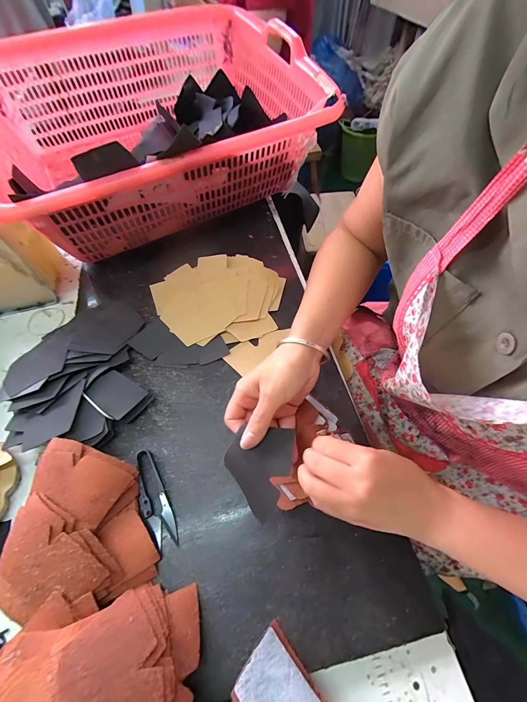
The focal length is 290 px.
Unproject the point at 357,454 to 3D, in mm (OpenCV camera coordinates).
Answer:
(79, 86, 242)

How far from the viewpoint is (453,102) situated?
188 millimetres

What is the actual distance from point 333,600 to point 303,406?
0.17 m

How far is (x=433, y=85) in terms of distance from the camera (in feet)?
0.64

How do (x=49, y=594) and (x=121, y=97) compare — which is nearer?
(x=49, y=594)

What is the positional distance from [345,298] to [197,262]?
0.24 metres

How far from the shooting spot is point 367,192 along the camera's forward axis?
0.34 m

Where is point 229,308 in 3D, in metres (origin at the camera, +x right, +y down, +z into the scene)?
(-0.048, -0.060, 0.411)

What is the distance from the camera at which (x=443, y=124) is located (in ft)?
0.64

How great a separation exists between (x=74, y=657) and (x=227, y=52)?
881 millimetres

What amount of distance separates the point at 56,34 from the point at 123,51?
0.342ft

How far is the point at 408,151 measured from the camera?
0.22 metres

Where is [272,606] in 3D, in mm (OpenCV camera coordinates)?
(8, 225, 254)

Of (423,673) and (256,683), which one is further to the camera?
(423,673)

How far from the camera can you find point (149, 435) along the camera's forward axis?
1.106ft

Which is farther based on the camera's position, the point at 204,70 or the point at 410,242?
the point at 204,70

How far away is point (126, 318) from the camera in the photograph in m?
0.42

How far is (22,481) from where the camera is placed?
333 millimetres

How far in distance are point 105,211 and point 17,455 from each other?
1.069ft

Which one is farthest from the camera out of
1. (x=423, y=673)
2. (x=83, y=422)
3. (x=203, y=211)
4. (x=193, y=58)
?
(x=193, y=58)

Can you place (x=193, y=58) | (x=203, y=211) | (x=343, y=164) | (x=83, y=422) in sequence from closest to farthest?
(x=83, y=422) → (x=203, y=211) → (x=193, y=58) → (x=343, y=164)

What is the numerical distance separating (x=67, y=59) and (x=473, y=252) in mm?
721

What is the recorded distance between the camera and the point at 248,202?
523 mm
